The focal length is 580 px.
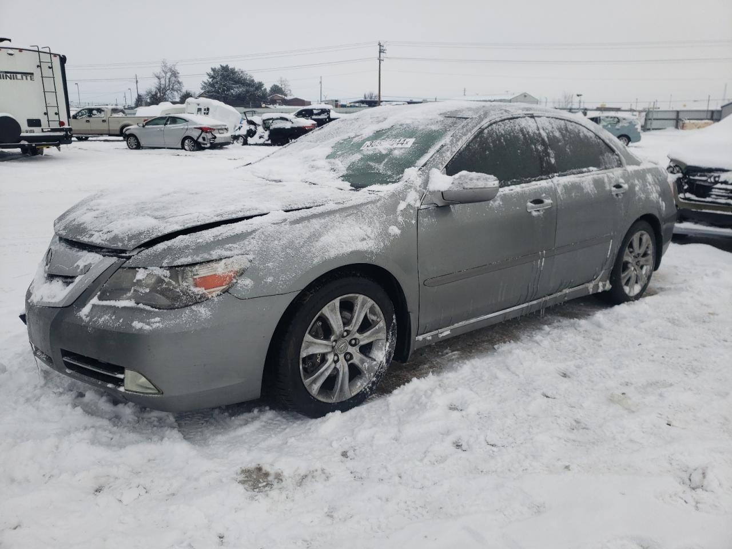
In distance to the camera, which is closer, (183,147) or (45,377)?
(45,377)

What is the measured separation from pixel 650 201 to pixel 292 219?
128 inches

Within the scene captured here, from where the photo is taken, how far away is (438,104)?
13.4 feet

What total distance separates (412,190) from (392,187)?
112mm

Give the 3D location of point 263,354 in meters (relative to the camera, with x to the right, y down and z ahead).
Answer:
(-0.47, 0.37, 2.68)

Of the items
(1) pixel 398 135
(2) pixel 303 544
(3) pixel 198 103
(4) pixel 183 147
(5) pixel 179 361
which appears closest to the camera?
(2) pixel 303 544

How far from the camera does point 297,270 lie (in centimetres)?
269

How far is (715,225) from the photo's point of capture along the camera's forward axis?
6598mm

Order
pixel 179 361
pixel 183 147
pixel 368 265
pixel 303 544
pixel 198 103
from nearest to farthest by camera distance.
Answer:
pixel 303 544
pixel 179 361
pixel 368 265
pixel 183 147
pixel 198 103

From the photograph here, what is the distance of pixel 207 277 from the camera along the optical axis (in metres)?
2.54

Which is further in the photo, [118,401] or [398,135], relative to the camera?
[398,135]

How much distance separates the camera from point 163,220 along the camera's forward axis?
2.79 m

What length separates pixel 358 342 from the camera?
3.04m

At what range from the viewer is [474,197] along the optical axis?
3293mm

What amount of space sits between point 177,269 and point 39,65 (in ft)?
51.1

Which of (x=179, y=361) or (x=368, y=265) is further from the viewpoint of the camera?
(x=368, y=265)

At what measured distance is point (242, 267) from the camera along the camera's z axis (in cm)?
259

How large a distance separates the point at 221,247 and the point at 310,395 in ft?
2.82

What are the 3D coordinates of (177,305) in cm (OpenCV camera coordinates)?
(-81, 13, 249)

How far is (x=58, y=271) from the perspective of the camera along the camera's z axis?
2.84 meters

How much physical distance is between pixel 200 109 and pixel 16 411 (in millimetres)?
26113

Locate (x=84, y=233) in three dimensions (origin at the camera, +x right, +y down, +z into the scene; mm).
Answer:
(-1403, -204, 2908)

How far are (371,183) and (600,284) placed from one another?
2.20 m
